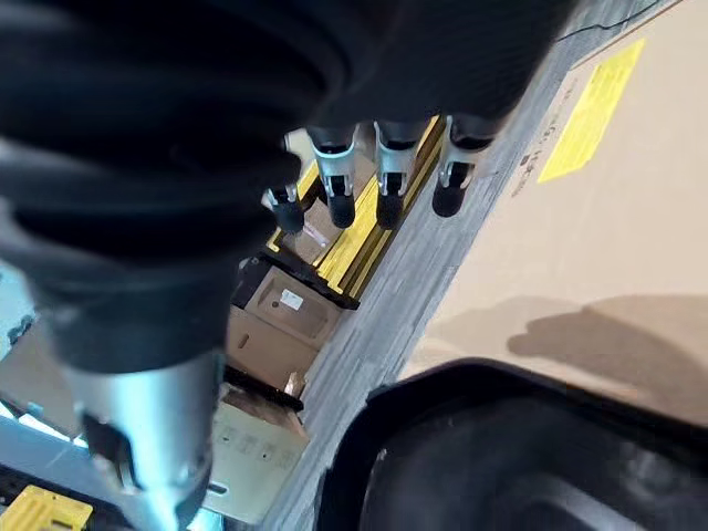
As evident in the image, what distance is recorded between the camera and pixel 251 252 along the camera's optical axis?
6.7cm

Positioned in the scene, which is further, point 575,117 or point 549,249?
point 575,117

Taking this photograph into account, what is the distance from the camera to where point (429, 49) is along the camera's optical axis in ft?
0.228

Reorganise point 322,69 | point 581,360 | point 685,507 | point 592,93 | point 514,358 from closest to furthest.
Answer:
point 322,69 < point 685,507 < point 581,360 < point 514,358 < point 592,93

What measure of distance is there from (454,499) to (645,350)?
0.106 metres

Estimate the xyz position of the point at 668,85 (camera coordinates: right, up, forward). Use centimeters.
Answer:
(18.8, 11.1, 19.1)

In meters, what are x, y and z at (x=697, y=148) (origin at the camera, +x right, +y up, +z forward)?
(0.168, 0.062, 0.156)

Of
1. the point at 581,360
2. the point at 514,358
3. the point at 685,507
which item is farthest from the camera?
the point at 514,358

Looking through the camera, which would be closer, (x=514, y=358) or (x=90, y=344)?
(x=90, y=344)

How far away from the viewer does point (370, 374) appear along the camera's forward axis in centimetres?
112.1

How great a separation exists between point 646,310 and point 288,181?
0.155 m

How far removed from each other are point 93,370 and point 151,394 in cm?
1.1

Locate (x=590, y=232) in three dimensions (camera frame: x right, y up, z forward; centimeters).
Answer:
(13.2, 2.5, 18.0)

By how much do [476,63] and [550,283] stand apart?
0.146m

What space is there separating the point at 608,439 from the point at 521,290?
87mm

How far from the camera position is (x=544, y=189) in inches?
9.17

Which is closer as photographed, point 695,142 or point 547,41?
point 547,41

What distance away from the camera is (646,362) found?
129 millimetres

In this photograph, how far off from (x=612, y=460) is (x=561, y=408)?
0.026 metres

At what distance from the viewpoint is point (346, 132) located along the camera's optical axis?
0.130 metres

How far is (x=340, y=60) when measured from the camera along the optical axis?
2.37 inches

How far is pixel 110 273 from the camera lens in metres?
0.051

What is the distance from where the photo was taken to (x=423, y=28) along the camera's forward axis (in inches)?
2.54
